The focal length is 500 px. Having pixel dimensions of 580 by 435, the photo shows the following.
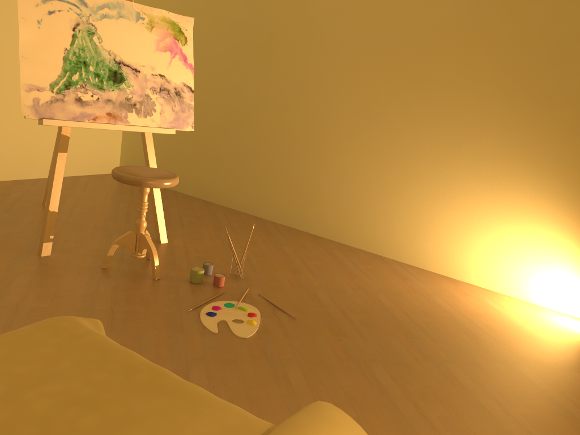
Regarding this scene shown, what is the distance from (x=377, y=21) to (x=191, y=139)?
77.5 inches

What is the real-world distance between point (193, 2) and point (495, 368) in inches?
149

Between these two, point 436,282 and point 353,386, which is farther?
point 436,282

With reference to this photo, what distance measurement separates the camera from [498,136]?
3339mm

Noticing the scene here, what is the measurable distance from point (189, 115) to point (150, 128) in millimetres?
308

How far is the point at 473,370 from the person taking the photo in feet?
7.60

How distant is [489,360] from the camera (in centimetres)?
244

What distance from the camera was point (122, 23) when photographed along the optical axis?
290 centimetres

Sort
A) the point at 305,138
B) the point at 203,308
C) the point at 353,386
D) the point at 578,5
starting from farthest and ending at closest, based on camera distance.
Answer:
the point at 305,138, the point at 578,5, the point at 203,308, the point at 353,386

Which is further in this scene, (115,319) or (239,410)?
(115,319)

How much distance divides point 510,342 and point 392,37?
2208mm

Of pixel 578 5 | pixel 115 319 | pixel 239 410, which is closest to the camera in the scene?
pixel 239 410

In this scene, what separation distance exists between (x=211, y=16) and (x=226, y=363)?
332 centimetres

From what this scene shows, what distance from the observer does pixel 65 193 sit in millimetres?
4070

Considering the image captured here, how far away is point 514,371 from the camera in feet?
7.79

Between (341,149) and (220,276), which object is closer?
(220,276)

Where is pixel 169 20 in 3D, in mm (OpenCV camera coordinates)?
(-750, -1225, 3117)

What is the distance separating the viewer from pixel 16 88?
401 centimetres

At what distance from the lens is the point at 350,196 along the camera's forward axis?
392cm

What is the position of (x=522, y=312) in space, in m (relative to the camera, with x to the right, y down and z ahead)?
(1.47, 0.60, 3.17)

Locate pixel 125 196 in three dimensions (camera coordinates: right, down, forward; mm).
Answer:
(-1408, -182, 4299)

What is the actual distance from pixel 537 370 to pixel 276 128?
2635mm

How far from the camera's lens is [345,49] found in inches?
149
